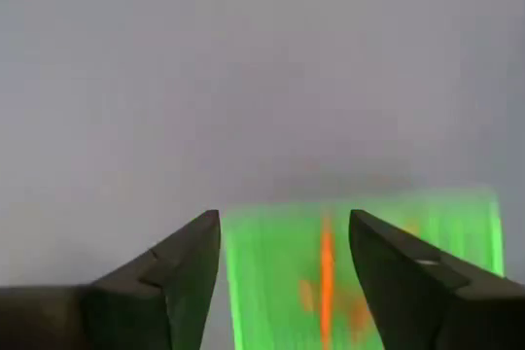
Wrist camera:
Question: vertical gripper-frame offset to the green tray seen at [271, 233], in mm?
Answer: Move 68 mm down.

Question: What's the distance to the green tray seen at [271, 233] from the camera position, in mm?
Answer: Estimated at 235 mm.

